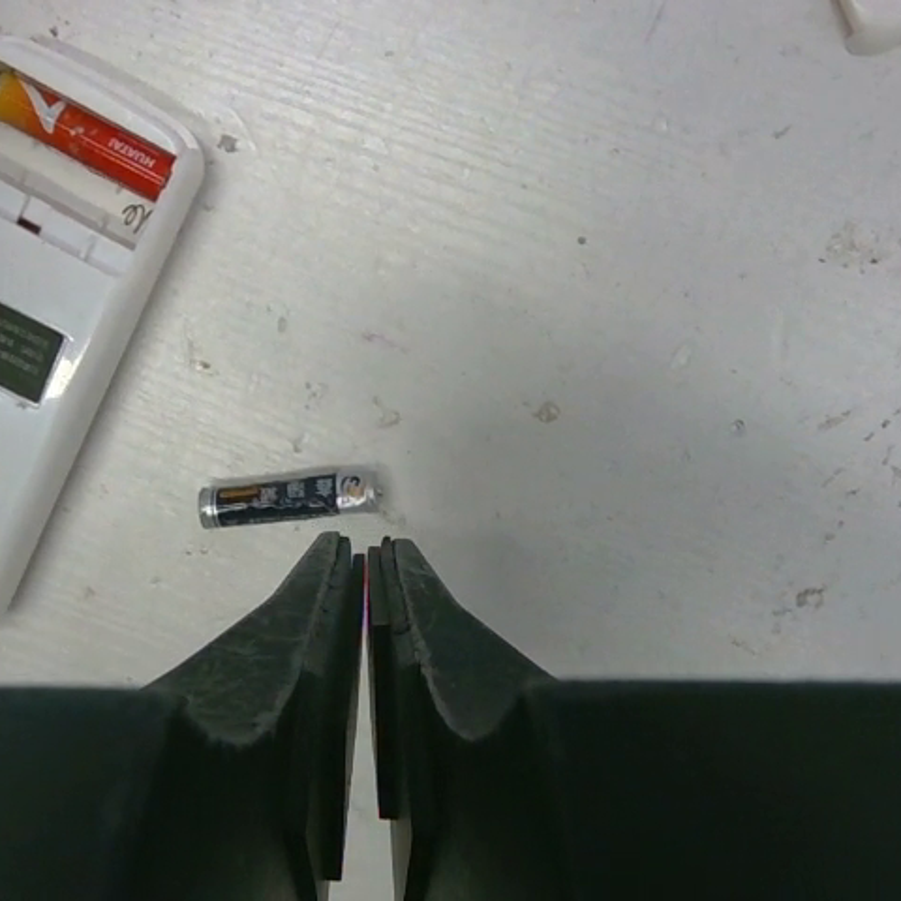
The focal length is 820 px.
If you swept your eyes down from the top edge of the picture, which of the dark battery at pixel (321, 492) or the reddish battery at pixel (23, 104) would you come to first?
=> the reddish battery
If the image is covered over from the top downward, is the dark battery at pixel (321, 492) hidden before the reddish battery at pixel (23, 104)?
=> no
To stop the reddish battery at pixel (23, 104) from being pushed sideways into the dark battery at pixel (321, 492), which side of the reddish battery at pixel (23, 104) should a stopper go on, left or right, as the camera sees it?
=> right
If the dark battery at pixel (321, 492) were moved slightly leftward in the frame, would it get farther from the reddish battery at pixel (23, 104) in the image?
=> no
